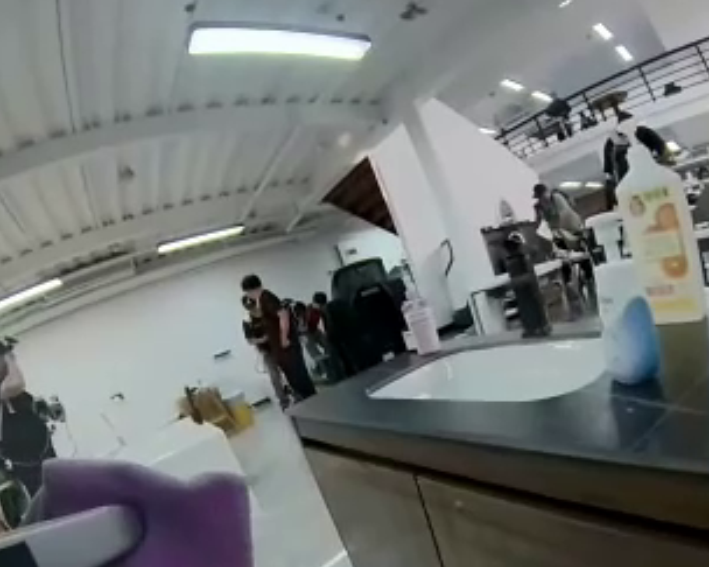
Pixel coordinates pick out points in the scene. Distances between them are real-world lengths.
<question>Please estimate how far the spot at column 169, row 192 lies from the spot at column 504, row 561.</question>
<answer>Around 4.40 m</answer>
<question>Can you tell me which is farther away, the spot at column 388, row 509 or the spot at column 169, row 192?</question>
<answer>The spot at column 169, row 192</answer>
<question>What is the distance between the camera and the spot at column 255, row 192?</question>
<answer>Around 4.52 m</answer>
